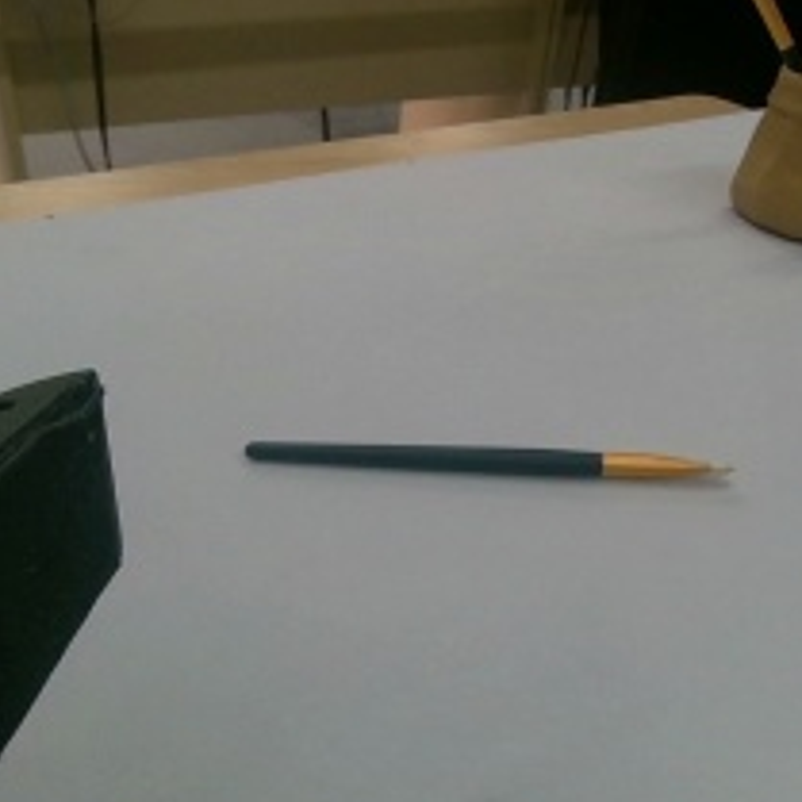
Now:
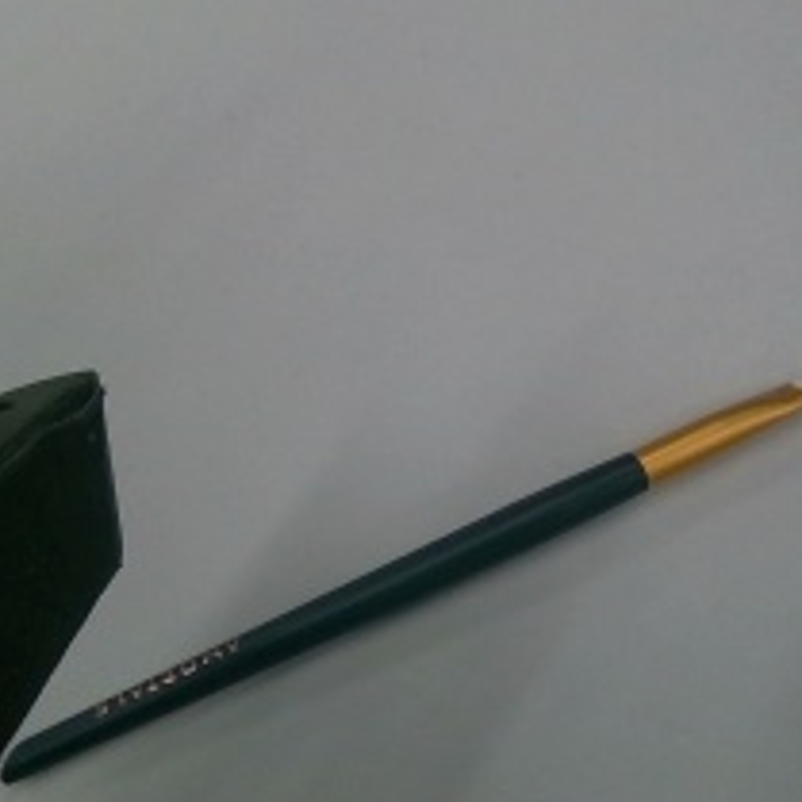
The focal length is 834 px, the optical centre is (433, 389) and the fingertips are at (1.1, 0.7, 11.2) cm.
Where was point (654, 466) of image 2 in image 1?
[606, 464]
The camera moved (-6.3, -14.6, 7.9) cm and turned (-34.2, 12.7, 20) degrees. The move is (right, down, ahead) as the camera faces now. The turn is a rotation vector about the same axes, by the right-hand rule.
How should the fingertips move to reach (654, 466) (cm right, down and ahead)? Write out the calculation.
Match in image 1: (606, 464)
Lens distortion: small
Without the rotation = (606, 464) rotated by (34.2, -12.7, -20) degrees = (349, -103)
Disparity in y = -103 − 466 = -569 px
Pixels from centre = -103 − 389 = -492 px
Depth = (focal length × move down − pixels from centre × move ahead) ÷ disparity = (834 × (-14.6) − (-492) × 7.9) ÷ (-569) = (-12176.4 − (-3886.8)) ÷ (-569) = -8289.6 ÷ (-569) = 14.6 cm
Right of the camera = (x − centre x) × depth ÷ focal length = (654 − 433) × 14.6 ÷ 834 = 3.9 cm
Down from the camera = (y − centre y) × depth ÷ focal length = (466 − 389) × 14.6 ÷ 834 = 1.3 cm
Offset = (right, down, depth) − fingertips = (3.9, 1.3, 14.6) − (1.1, 0.7, 11.2) = (2.8, 0.6, 3.4) cm
If I closed now, would that point be between the fingertips? no
